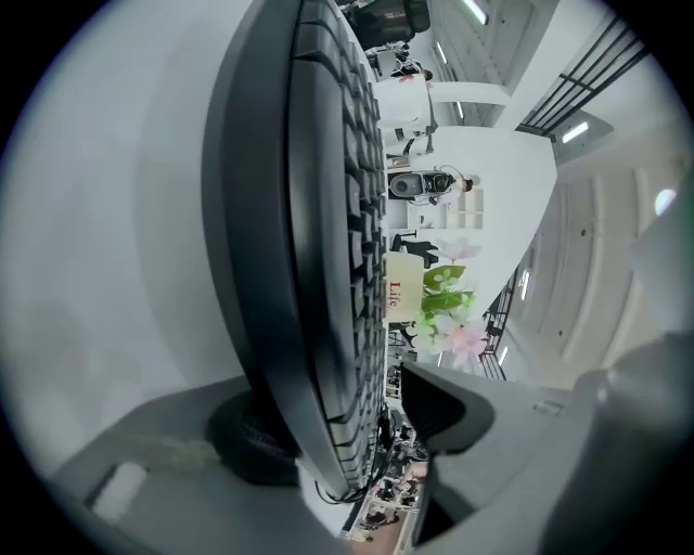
> Please report the distance between the lens and the spot at pixel (500, 242). (in meters) Format: JSON
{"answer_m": 2.19}
> Distance of the spot at pixel (410, 133) relative to the spot at pixel (408, 156)? (in meters) Format: JSON
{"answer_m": 0.73}
> I need to know: is the spot at pixel (410, 133) nearer the camera than the spot at pixel (464, 229) is? Format: JSON
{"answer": true}
> Tell me how far into the scene the spot at pixel (408, 156) sits, measured from the camera. (in meters) Format: JSON
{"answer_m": 2.22}
> Tell me the distance from the camera to the spot at pixel (486, 226). (in meters) Format: JSON
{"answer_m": 2.21}
> Is the spot at pixel (421, 173) nearer the camera than the spot at pixel (464, 205), or is it the reverse? Format: JSON
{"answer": "spot at pixel (421, 173)"}
> How far apart are the spot at pixel (421, 173) and the spot at pixel (464, 205) in real space, point to point? (in meters) Format: JSON
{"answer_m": 1.08}
> Roughly how far is the spot at pixel (464, 229) from the spot at pixel (500, 242) in the actual scene? (in meters) Format: JSON
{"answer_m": 0.70}
